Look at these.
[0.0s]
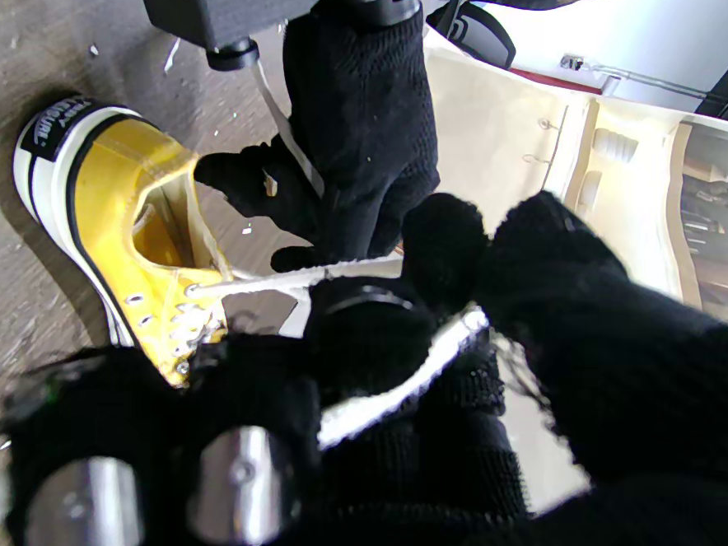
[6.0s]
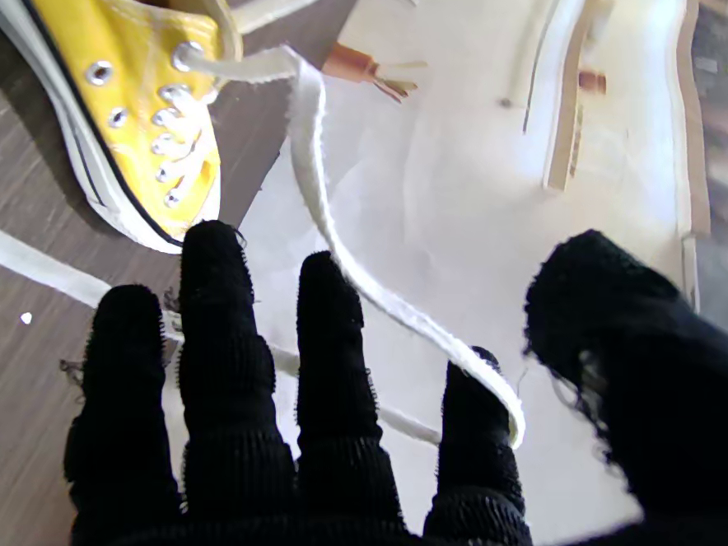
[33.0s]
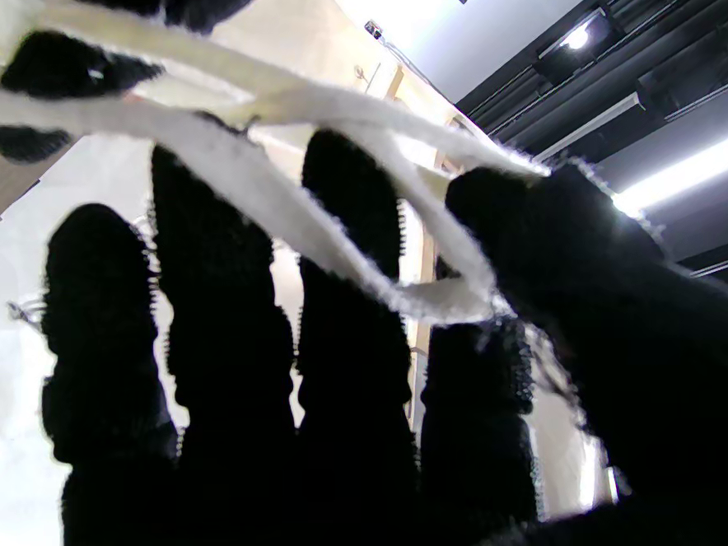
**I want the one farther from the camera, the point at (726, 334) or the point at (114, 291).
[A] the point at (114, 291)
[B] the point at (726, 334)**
A

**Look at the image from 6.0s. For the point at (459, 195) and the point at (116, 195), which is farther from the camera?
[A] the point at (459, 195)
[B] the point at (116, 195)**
A

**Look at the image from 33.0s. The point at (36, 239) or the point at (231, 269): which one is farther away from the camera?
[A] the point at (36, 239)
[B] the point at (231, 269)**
A

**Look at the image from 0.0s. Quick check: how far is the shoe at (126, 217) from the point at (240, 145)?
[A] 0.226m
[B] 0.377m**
A

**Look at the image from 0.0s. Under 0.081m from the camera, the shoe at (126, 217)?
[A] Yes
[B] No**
B

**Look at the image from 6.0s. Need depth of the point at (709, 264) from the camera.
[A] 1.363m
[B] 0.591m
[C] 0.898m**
B

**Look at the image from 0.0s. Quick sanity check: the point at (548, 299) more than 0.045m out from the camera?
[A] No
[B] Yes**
B

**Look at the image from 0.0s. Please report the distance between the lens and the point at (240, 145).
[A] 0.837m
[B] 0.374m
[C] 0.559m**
B

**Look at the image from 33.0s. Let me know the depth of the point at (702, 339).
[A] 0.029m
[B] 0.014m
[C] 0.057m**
C

